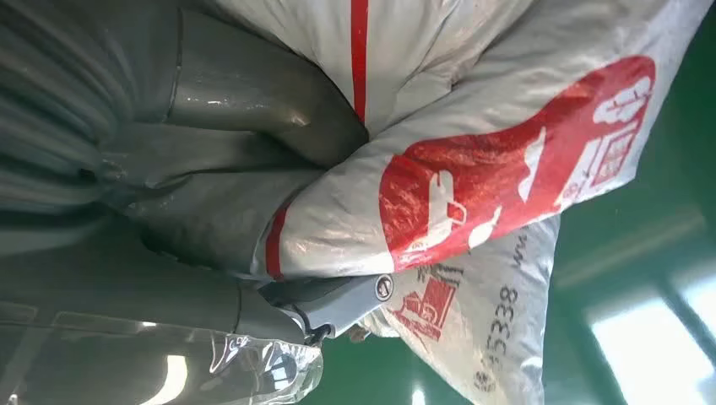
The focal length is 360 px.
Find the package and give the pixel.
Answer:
(481, 176)

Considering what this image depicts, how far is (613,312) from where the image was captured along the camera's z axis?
0.632 feet

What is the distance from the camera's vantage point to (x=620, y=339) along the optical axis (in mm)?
194

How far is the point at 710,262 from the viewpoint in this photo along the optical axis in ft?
0.563
